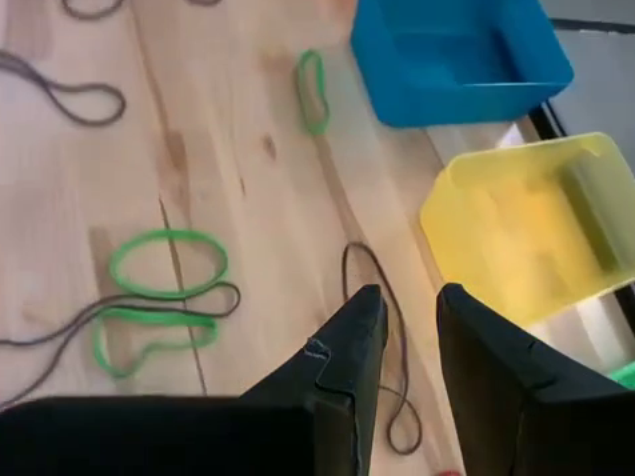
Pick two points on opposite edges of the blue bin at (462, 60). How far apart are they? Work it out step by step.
Actual size ≈ 19.5 cm
Edges: (358, 61), (567, 61)
Apparent size = 567 - 358 = 209 px
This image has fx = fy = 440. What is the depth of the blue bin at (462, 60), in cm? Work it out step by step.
Distance from the camera = focal length × actual size / apparent size = 440 × 19.5 / 209 = 41.1 cm
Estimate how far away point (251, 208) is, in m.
0.309
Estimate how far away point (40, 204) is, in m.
0.263
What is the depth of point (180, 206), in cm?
29.3
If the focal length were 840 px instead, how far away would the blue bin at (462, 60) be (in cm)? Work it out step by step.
Distance from the camera = focal length × actual size / apparent size = 840 × 19.5 / 209 = 78.4 cm
